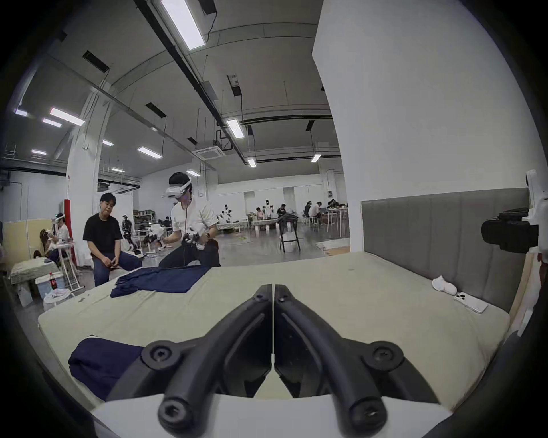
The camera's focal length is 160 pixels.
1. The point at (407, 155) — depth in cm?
66
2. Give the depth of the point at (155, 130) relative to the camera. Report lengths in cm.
416
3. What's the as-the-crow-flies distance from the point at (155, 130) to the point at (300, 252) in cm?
614
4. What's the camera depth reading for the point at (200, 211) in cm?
144
